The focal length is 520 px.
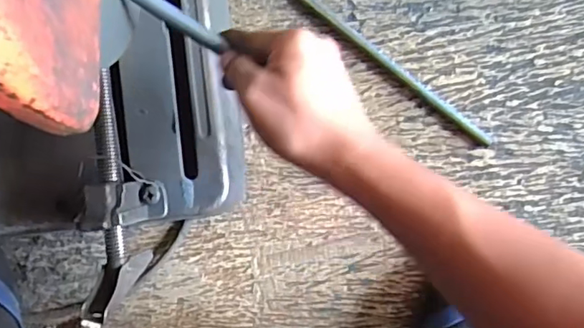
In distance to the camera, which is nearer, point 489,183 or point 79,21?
point 79,21

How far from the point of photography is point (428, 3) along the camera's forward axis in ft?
1.715

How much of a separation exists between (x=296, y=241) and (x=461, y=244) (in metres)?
0.281

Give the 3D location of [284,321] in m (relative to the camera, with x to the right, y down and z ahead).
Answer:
(-0.008, 0.158, 0.529)

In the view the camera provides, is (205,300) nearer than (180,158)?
No

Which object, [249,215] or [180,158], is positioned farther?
[249,215]

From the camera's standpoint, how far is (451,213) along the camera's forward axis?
263 millimetres

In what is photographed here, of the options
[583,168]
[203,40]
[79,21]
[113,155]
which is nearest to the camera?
[79,21]

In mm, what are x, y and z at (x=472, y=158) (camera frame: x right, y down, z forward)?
(181, -5, 521)

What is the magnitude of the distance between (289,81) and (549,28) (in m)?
0.351

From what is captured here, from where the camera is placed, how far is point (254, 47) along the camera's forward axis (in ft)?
1.081

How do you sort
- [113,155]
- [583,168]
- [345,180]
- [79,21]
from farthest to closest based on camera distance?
[583,168], [113,155], [345,180], [79,21]

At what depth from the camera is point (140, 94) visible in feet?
1.510

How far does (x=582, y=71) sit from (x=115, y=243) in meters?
0.471

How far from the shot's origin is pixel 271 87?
11.79 inches

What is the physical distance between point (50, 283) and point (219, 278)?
171 millimetres

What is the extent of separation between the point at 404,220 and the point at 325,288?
266mm

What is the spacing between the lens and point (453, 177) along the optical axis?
521mm

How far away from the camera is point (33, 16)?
0.194 m

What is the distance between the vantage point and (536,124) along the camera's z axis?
1.693 ft

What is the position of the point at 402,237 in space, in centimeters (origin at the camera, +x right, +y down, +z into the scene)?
(6.1, 4.0, 28.8)

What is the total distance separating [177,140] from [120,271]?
119mm

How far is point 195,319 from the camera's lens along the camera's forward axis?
0.532 m
